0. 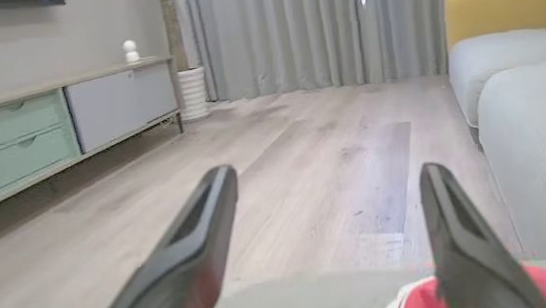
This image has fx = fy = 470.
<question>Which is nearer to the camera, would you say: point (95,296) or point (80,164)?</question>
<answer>point (95,296)</answer>
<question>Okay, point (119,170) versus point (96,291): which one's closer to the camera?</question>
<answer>point (96,291)</answer>
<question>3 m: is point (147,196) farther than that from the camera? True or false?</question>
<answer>False.</answer>
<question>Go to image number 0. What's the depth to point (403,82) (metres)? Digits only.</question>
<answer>3.39</answer>
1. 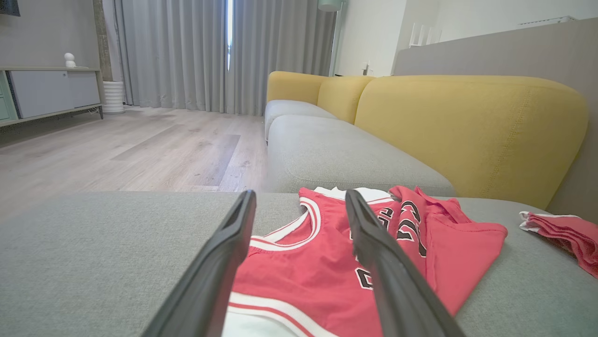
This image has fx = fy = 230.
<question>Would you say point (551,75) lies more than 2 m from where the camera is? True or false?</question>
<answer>False.</answer>
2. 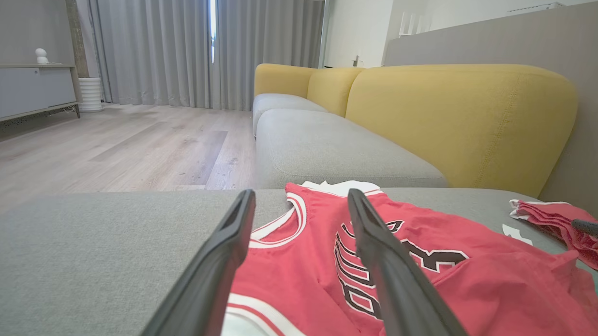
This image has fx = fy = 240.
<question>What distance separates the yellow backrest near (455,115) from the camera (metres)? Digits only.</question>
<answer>0.76</answer>
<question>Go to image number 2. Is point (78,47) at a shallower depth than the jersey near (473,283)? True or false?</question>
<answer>False.</answer>
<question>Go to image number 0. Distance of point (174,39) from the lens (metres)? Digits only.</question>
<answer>3.24</answer>
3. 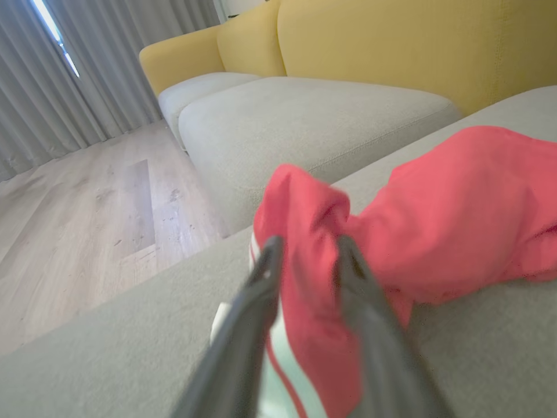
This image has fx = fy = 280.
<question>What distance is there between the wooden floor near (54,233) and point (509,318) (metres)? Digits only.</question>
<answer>1.78</answer>
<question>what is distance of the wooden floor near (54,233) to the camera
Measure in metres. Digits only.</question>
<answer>1.45</answer>
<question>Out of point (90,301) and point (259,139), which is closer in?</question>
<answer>point (259,139)</answer>
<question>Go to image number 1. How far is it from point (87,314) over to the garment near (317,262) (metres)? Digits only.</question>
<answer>0.21</answer>
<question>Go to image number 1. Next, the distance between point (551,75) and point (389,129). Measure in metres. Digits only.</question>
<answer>0.62</answer>
